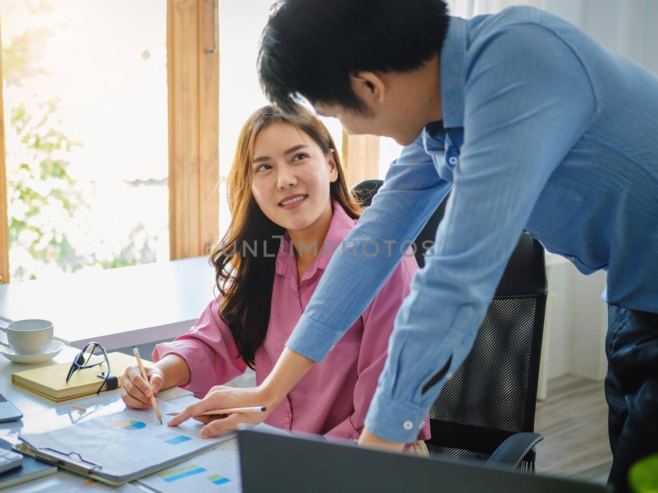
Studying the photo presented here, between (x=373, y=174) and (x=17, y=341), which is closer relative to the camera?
(x=17, y=341)

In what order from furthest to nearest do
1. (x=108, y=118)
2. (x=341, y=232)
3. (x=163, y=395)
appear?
(x=108, y=118), (x=341, y=232), (x=163, y=395)

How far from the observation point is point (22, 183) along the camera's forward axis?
2.34 meters

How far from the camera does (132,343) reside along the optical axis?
6.01 ft

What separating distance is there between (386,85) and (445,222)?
19cm

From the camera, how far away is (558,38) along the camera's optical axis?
78cm

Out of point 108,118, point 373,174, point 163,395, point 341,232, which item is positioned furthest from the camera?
point 373,174

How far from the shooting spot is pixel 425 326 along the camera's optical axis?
2.42 ft

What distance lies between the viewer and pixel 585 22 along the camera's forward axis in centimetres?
326

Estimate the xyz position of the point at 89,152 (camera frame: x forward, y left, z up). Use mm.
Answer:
(2499, 860, 338)

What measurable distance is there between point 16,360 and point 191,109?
148 cm

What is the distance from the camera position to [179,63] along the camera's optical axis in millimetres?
2631

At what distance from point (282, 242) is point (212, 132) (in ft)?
4.13

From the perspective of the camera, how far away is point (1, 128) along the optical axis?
2225 mm

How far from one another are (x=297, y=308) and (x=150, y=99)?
55.5 inches

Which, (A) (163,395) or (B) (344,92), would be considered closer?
(B) (344,92)

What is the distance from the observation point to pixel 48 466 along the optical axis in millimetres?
954

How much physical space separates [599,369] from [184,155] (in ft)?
7.39

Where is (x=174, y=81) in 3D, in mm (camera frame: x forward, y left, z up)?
(2631, 585, 627)

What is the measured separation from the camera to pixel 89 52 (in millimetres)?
2441

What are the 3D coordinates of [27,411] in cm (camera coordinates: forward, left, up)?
(118, 51, -28)

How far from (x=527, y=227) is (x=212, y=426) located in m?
0.55

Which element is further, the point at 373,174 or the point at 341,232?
the point at 373,174
